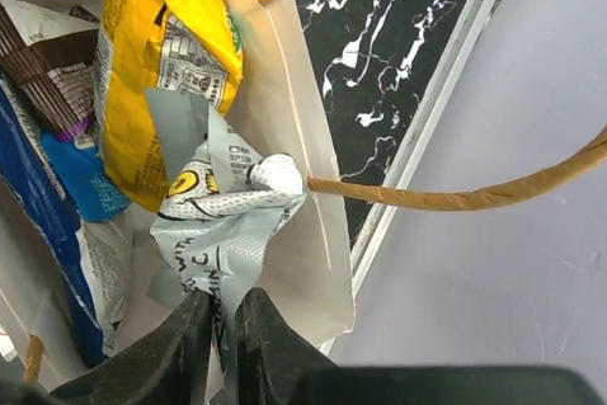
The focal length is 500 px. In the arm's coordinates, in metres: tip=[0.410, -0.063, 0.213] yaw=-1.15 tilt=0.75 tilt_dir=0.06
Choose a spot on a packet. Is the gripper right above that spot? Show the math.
Packet: at (168, 34)
Where the gripper would land: (225, 295)
Error right in the picture ≈ -0.011 m
Error up in the picture ≈ 0.077 m
Picture right, in the arm's axes = (cos(yaw), sin(yaw)) = (cos(-1.15), sin(-1.15)) = (0.408, -0.913)
Picture up, in the arm's axes = (-sin(yaw), cos(yaw)) = (0.913, 0.408)
Move = error right * picture right + error up * picture up = -0.011 * (0.408, -0.913) + 0.077 * (0.913, 0.408) = (0.066, 0.041) m
Target = tip + move = (0.410, -0.063) + (0.066, 0.041) = (0.476, -0.022) m
Length of the move = sqrt(0.066^2 + 0.041^2) = 0.078 m
Lined up (within 0.02 m)? 0.078 >= 0.02, so no
